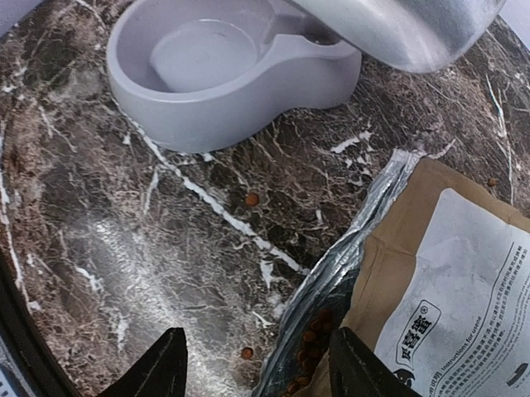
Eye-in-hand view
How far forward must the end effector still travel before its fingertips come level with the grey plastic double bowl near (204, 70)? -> 17.9 cm forward.
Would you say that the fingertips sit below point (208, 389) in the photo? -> No.
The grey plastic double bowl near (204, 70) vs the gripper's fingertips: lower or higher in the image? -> Higher.
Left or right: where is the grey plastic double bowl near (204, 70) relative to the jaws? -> Left!
